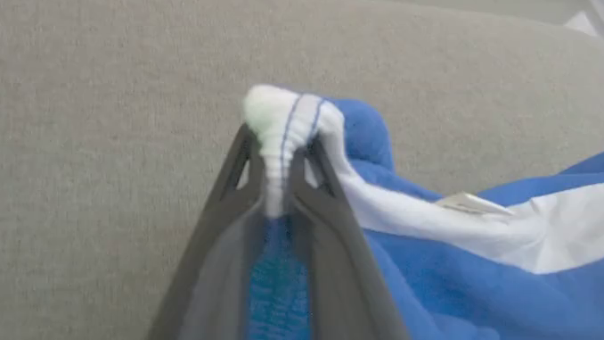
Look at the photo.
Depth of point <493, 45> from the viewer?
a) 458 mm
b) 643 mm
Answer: a)
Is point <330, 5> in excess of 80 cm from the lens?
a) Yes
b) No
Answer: b)
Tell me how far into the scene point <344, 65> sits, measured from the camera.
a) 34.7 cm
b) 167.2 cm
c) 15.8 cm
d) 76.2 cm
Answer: a)
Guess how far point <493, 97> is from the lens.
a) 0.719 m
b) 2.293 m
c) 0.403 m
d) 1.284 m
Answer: c)
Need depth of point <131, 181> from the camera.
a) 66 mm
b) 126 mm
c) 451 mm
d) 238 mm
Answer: d)
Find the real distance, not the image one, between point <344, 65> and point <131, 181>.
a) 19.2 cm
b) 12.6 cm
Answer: a)
